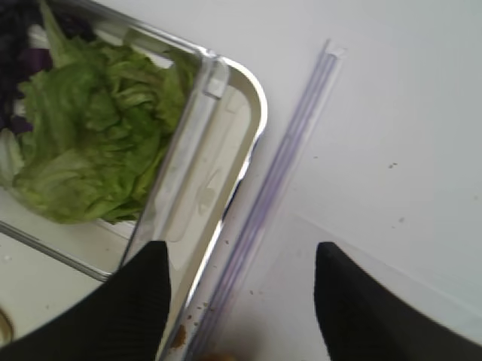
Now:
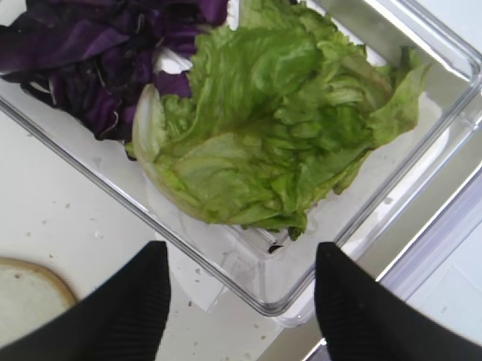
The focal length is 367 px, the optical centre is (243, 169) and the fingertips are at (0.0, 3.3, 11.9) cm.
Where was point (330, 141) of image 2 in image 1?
[139, 135]
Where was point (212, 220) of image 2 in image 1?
[68, 220]
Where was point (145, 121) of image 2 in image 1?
[4, 157]
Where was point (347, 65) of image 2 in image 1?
[125, 76]
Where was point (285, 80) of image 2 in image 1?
[83, 99]
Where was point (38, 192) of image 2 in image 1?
out of view
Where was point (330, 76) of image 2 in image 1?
[116, 88]
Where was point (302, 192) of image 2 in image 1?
[130, 181]
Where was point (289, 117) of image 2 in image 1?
[98, 125]
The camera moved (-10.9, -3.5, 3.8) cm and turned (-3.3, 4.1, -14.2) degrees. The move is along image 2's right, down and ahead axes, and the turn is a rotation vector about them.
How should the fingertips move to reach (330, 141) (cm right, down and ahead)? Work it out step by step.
Match in image 1: (139, 135)
Lens distortion: small
Corrected for the turn = (139, 135) rotated by (3.3, -4.1, 14.2) degrees = (124, 84)
Shift in x = 124 - 330 = -206 px
Pixels from centre = 124 - 243 = -119 px
Depth = (focal length × move right - pixels from centre × move ahead) / shift = (367 × (-10.9) - (-119) × 3.8) / (-206) = (-4000.3 - (-452.2)) / (-206) = -3548.1 / (-206) = 17.2 cm
Right of the camera = (x - centre x) × depth / focal length = (330 - 243) × 17.2 / 367 = 4.1 cm
Down from the camera = (y - centre y) × depth / focal length = (141 - 169) × 17.2 / 367 = -1.3 cm
From the fingertips = (right, down, depth) - fingertips = (4.1, -1.3, 17.2) - (0.0, 3.3, 11.9) = (4.1, -4.6, 5.3) cm
If I closed now, would that point be between the fingertips? no
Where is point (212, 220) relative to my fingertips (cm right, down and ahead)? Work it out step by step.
Match in image 1: (68, 220)
Lens distortion: small
Corrected for the turn = (68, 220) rotated by (3.3, -4.1, 14.2) degrees = (30, 151)
Shift in x = 30 - 212 = -182 px
Pixels from centre = 30 - 243 = -213 px
Depth = (focal length × move right - pixels from centre × move ahead) / shift = (367 × (-10.9) - (-213) × 3.8) / (-182) = (-4000.3 - (-809.4)) / (-182) = -3190.9 / (-182) = 17.5 cm
Right of the camera = (x - centre x) × depth / focal length = (212 - 243) × 17.5 / 367 = -1.5 cm
Down from the camera = (y - centre y) × depth / focal length = (220 - 169) × 17.5 / 367 = 2.4 cm
From the fingertips = (right, down, depth) - fingertips = (-1.5, 2.4, 17.5) - (0.0, 3.3, 11.9) = (-1.5, -0.9, 5.6) cm
If I closed now, would that point be between the fingertips? no
